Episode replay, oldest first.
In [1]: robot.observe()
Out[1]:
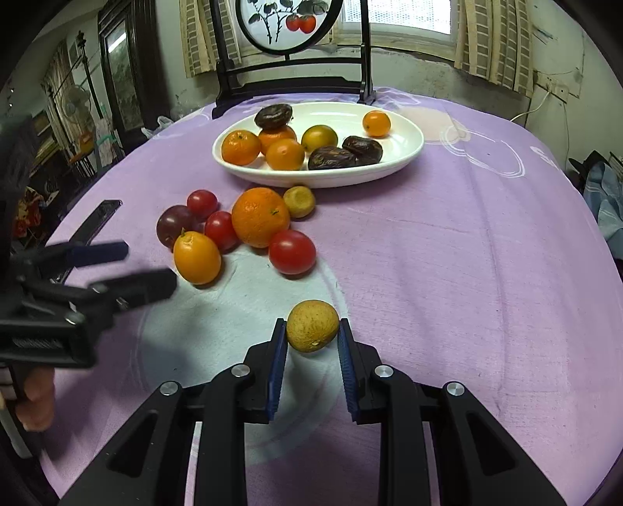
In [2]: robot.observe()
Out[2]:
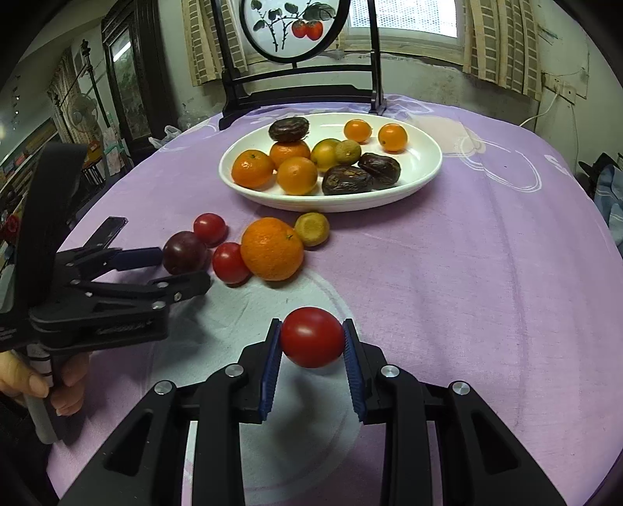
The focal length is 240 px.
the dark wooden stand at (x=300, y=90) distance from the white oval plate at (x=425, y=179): 41 cm.
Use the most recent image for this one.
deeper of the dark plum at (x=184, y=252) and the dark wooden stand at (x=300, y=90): The dark wooden stand.
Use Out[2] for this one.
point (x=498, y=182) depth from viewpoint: 21 cm.
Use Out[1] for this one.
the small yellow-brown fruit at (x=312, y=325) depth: 11 cm.
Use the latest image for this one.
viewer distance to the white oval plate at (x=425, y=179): 18 cm.
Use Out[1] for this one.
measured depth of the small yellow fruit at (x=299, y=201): 18 cm.
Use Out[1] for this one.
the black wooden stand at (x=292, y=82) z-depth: 42 cm.
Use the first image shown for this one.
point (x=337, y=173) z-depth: 18 cm.
